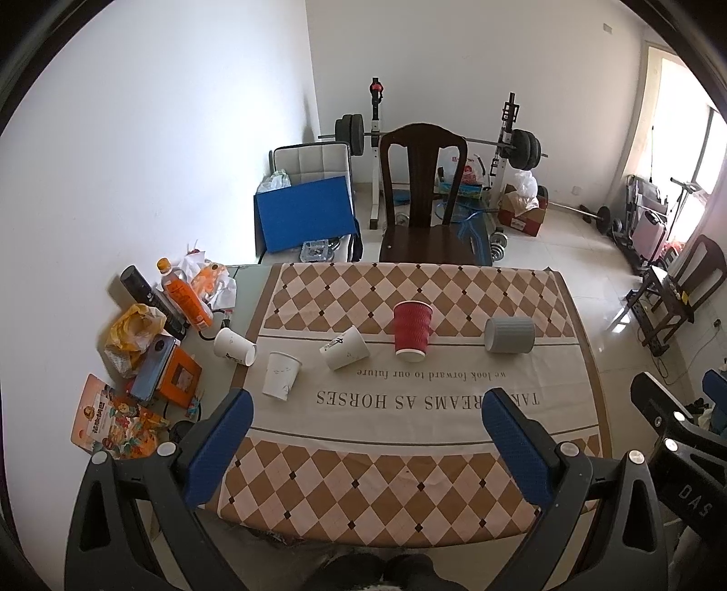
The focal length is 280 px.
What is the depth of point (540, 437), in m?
0.08
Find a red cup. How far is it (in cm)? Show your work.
Position in the image: (412, 317)
Opposite edges: (413, 300), (413, 362)
Apparent size = 362 − 300 = 62 px
Real size ≈ 13.2 cm
Distance from the camera = focal length × real size / apparent size = 280 × 13.2 / 62 = 59.6 cm
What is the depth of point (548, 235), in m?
2.03
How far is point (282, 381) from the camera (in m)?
0.53
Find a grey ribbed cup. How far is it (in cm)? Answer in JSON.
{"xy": [505, 335], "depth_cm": 54.5}
